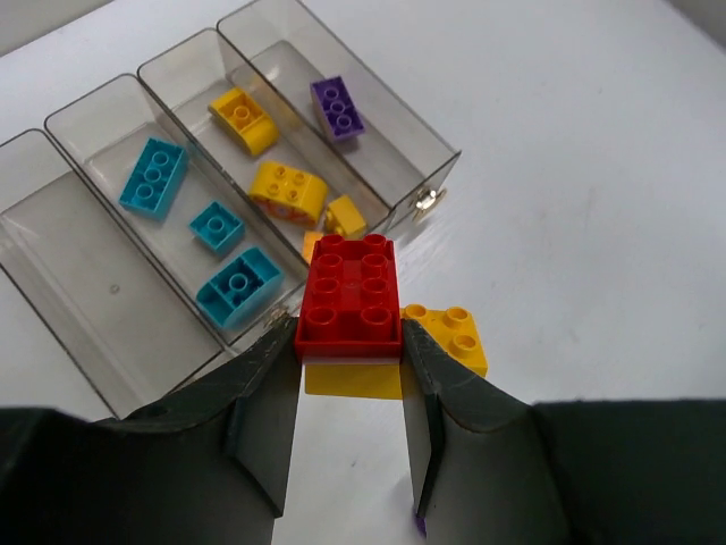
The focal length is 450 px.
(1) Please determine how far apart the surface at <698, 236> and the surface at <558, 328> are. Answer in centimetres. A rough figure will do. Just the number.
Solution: 20
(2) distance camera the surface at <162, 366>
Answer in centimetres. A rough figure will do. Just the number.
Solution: 35
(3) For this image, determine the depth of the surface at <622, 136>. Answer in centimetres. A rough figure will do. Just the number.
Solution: 47
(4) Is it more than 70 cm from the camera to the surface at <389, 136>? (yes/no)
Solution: no
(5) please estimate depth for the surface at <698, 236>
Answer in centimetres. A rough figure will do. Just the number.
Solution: 45
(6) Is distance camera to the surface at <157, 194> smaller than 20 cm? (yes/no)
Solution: no
